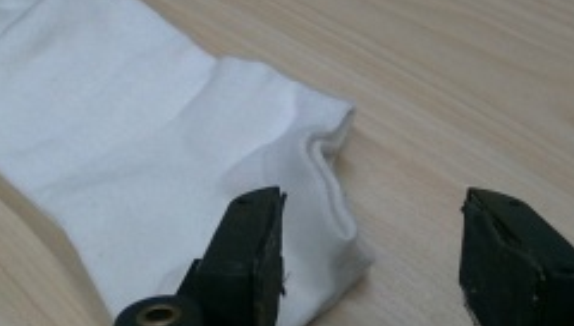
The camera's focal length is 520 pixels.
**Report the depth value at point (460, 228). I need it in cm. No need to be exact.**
16 cm.

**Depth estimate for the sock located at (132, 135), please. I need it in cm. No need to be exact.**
18 cm.

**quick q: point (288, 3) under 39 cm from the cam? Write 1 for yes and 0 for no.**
1

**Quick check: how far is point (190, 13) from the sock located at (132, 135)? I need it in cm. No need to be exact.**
7 cm.

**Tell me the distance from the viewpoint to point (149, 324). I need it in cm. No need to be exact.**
7 cm.

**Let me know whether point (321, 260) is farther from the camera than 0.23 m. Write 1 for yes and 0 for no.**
0

